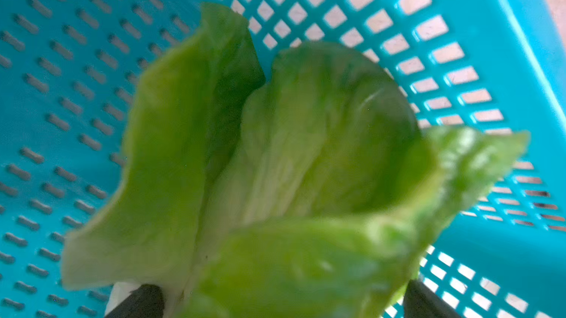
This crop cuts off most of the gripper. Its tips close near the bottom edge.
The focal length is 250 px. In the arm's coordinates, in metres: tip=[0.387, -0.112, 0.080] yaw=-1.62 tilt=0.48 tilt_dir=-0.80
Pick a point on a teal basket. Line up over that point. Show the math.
Teal basket: at (523, 57)
Spot straight below the gripper: (241, 227)
Offset right in the image ≈ 0.068 m
Offset up in the image ≈ 0.080 m
Image right, in the arm's axes = (cos(yaw), sin(yaw)) = (cos(-1.62), sin(-1.62)) = (-0.049, -0.999)
Image up, in the arm's axes = (-sin(yaw), cos(yaw)) = (0.999, -0.049)
Move = offset right · image right + offset up · image up = 0.068 · (-0.049, -0.999) + 0.080 · (0.999, -0.049) = (0.077, -0.072) m
Goal = tip + move = (0.387, -0.112) + (0.077, -0.072) = (0.464, -0.184) m
Distance to move = √(0.077² + (-0.072)²) = 0.105 m
Lined up before moving (within 0.02 m)? 0.105 ≥ 0.02, so no
